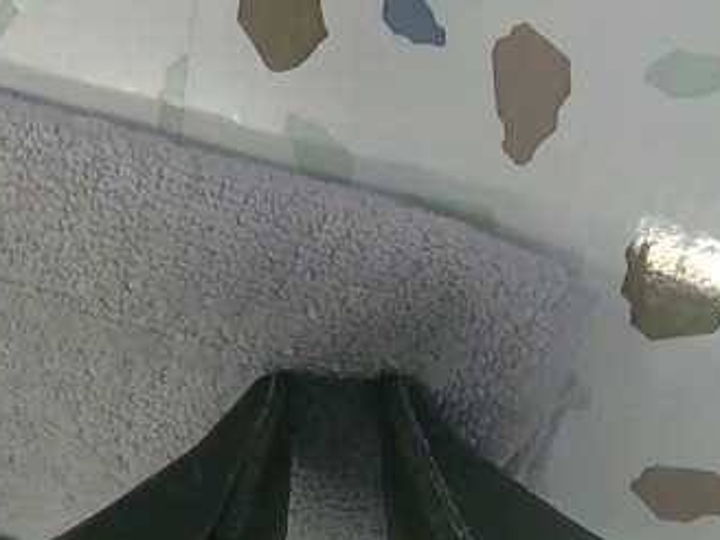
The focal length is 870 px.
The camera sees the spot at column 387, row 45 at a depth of 14 cm.
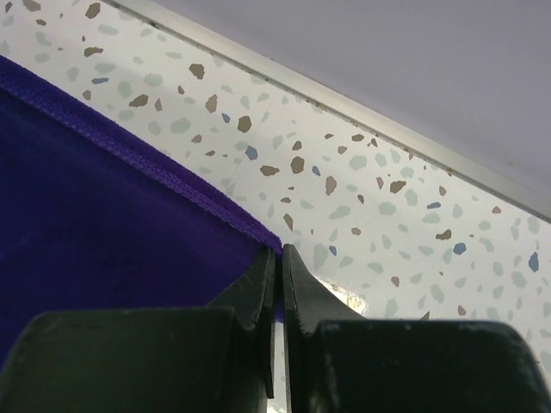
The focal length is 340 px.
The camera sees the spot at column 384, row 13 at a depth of 26 cm.
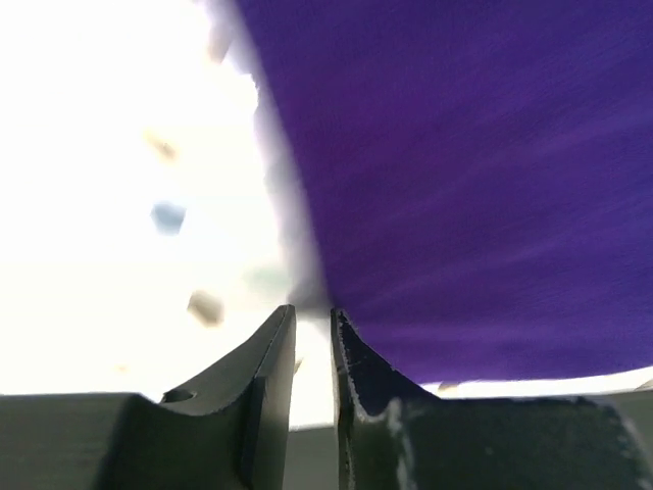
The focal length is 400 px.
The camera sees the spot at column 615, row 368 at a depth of 18 cm.
